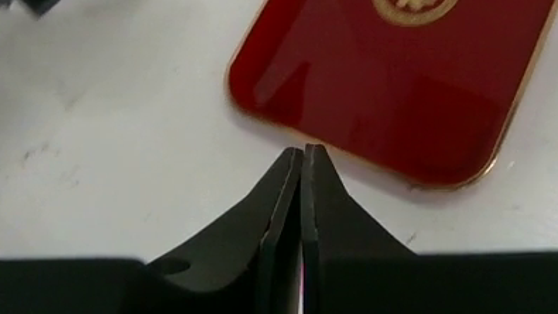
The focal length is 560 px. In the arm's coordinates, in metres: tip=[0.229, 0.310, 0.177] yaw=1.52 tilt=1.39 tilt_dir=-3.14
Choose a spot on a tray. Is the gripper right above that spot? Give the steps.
Tray: pixel (392, 45)
Going straight down, the gripper lands at: (409, 268)
Gap right in the picture: about 0.001 m
Gap up in the picture: about 0.128 m
Picture right, in the arm's axes = (cos(yaw), sin(yaw)) = (cos(1.52), sin(1.52)) = (0.051, 0.999)
Picture up, in the arm's axes = (-sin(yaw), cos(yaw)) = (-0.999, 0.051)
Move = gap right * picture right + gap up * picture up = 0.001 * (0.051, 0.999) + 0.128 * (-0.999, 0.051) = (-0.128, 0.008) m
Goal = tip + move = (0.229, 0.310) + (-0.128, 0.008) = (0.101, 0.318) m
Length of the move = sqrt((-0.128)^2 + 0.008^2) = 0.128 m
Lined up (within 0.02 m)? 0.128 >= 0.02, so no
